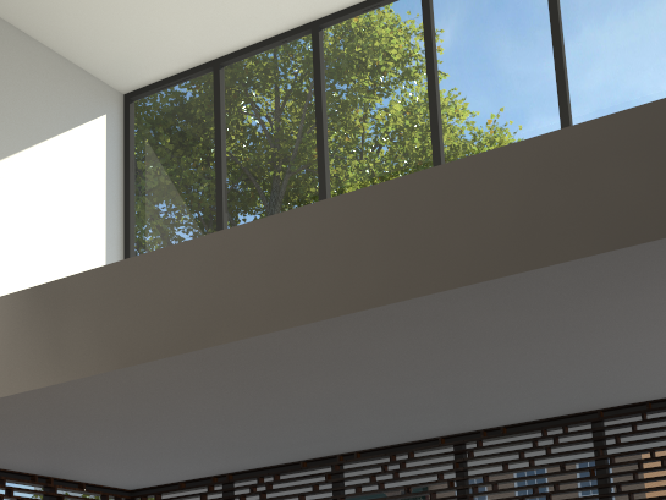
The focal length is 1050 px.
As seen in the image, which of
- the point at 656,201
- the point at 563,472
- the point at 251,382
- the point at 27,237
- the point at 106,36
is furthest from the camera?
the point at 106,36

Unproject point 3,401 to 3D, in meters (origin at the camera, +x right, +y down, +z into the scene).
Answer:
(-1.55, 0.72, 5.06)

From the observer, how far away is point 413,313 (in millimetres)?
4106

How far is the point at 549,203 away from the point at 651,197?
14.6 inches

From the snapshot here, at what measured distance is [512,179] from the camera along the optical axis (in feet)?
12.7

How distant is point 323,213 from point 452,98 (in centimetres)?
295

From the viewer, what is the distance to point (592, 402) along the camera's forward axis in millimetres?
5580

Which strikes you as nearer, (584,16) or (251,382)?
(251,382)

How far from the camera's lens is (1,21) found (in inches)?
305

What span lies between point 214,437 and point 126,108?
11.6 feet

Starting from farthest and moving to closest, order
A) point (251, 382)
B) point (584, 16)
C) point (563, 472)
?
point (584, 16), point (563, 472), point (251, 382)

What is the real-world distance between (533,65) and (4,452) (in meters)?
3.94

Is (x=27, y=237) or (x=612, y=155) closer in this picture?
(x=612, y=155)

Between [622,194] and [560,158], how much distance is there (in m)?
0.29

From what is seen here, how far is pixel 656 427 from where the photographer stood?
217 inches

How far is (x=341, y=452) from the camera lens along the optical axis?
21.4 feet

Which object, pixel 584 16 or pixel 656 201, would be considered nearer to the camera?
pixel 656 201

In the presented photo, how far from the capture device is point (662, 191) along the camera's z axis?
140 inches

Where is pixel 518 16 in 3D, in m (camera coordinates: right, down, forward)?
(1.19, -1.46, 6.93)

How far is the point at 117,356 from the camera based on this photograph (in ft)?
15.3

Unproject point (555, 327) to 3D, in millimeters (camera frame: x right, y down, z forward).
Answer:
(922, 316, 4326)

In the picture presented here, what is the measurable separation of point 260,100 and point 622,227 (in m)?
4.68

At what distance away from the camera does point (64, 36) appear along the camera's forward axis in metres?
7.95
